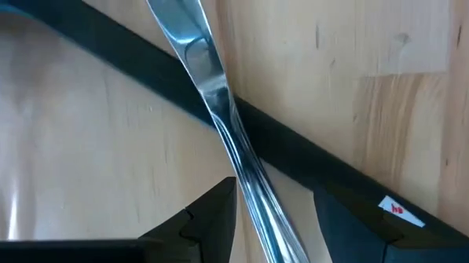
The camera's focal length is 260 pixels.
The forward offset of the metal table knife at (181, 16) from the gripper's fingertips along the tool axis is 2.3 centimetres.
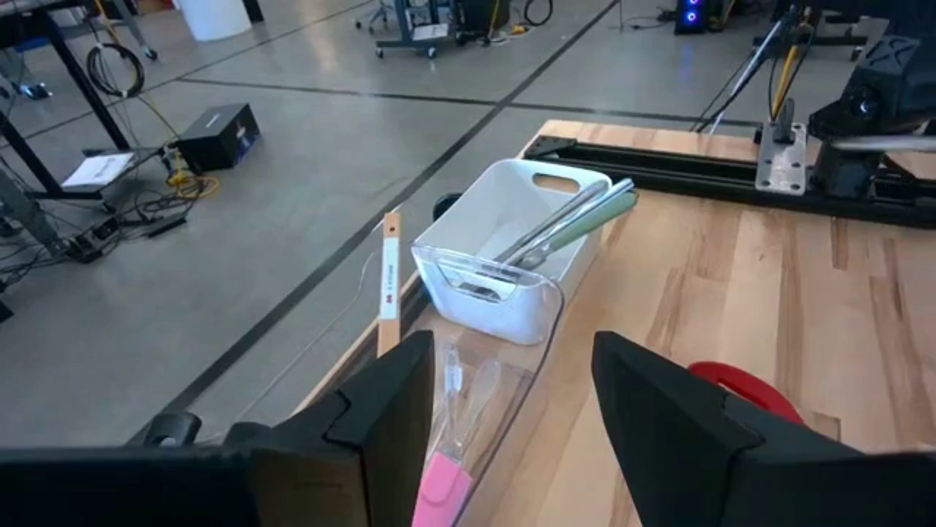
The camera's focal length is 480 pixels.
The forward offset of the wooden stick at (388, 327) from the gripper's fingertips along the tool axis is 23.0 centimetres.
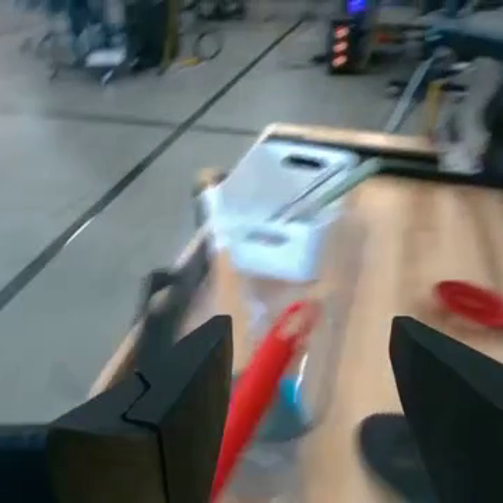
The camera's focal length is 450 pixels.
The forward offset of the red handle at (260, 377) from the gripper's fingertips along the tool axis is 10.0 centimetres.
